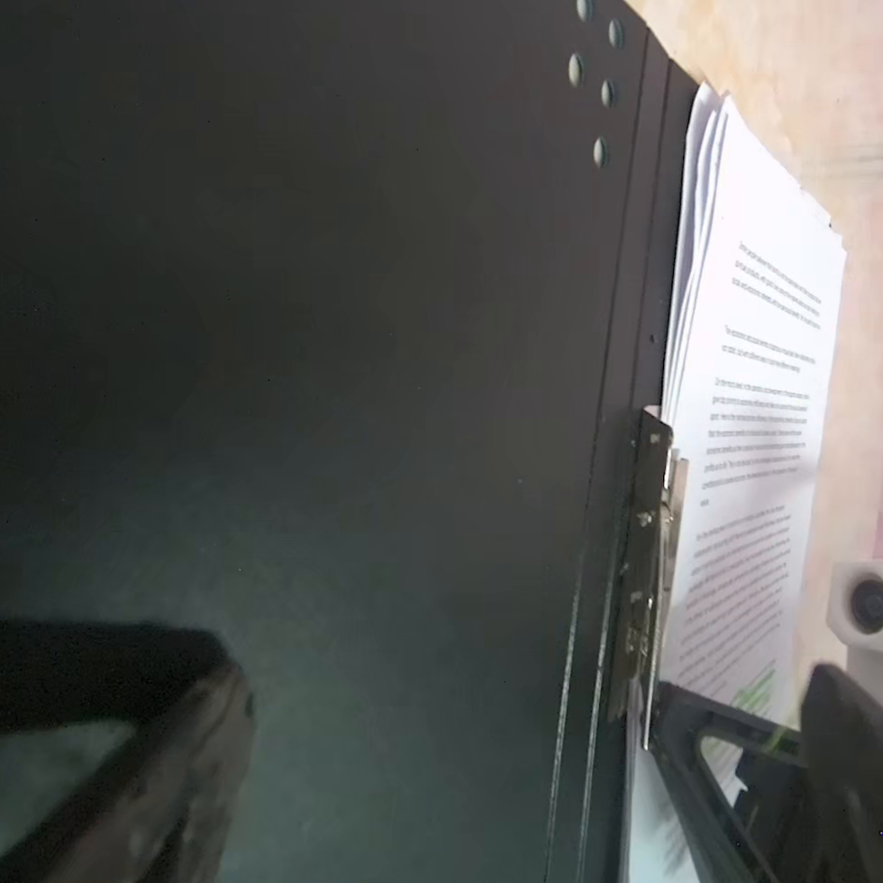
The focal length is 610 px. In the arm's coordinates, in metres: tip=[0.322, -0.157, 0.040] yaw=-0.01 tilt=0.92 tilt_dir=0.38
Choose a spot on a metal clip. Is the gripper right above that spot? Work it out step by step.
Metal clip: at (650, 561)
Going straight down, the gripper lands at: (369, 614)
Offset right in the image: about 0.104 m
Offset up in the image: about -0.029 m (measured in the arm's xy plane; from this camera angle, the point appears above the landing spot)
Image right, in the arm's axes = (cos(yaw), sin(yaw)) = (cos(-0.01), sin(-0.01)) = (1.000, -0.010)
Image up, in the arm's axes = (-sin(yaw), cos(yaw)) = (0.010, 1.000)
Move = offset right * image right + offset up * image up = 0.104 * (1.000, -0.010) + (-0.029) * (0.010, 1.000) = (0.104, -0.030) m
Goal = tip + move = (0.322, -0.157) + (0.104, -0.030) = (0.426, -0.187) m
Distance to move = sqrt(0.104^2 + (-0.030)^2) = 0.108 m
Lined up (within 0.02 m)? 0.108 >= 0.02, so no
